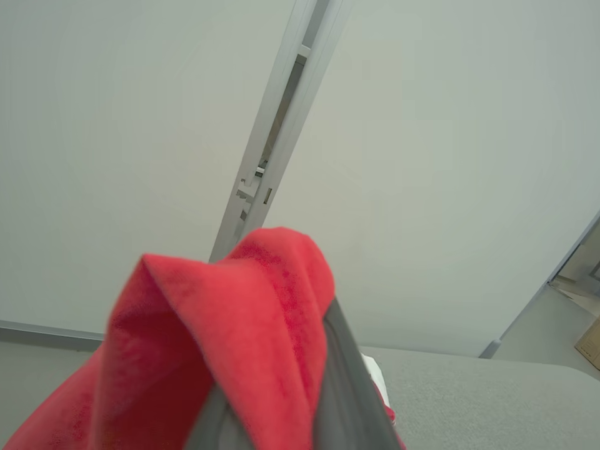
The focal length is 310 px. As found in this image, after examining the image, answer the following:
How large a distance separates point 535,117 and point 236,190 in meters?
0.685

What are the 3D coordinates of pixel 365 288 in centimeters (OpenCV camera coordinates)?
(16.7, 16.2, 79.0)

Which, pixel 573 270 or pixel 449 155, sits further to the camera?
pixel 573 270

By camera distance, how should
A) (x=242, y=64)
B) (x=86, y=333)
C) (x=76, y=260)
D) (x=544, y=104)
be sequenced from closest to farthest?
1. (x=242, y=64)
2. (x=76, y=260)
3. (x=86, y=333)
4. (x=544, y=104)

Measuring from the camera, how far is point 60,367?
59.7 cm

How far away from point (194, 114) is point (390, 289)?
2.062ft

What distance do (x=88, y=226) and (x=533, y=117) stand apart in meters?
0.958

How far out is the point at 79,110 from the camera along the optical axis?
1.494 ft

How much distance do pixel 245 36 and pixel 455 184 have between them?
0.549 meters

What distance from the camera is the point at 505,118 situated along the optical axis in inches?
26.85

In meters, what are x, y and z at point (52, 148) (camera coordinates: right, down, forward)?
(-0.403, -0.125, 0.464)

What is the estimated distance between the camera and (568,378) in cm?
70.2

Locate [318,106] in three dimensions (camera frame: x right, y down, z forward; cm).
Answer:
(3.4, -21.8, 56.5)

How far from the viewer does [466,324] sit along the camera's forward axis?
96.7 cm

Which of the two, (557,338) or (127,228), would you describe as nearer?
(127,228)

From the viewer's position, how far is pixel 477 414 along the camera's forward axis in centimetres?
44.8

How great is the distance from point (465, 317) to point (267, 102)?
2.804ft

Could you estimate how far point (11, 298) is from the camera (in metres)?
0.543

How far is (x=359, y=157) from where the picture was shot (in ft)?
2.070

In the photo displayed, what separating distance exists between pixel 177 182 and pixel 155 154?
0.201ft

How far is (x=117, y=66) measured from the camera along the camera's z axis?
0.446 m

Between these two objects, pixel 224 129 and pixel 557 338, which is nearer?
pixel 224 129

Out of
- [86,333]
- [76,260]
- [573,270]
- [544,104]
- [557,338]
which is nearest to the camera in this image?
[76,260]
